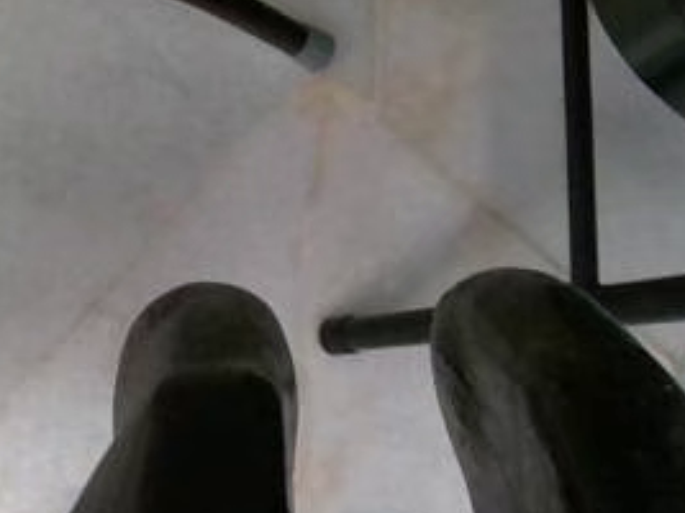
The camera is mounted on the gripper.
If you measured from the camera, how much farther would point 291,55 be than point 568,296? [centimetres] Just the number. 58
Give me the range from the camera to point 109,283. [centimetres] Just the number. 65
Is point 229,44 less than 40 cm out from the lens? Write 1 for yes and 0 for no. 0
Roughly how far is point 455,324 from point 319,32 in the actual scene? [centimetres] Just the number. 61
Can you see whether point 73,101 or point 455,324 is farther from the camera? point 73,101
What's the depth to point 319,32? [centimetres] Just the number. 69
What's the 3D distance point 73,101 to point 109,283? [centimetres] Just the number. 12
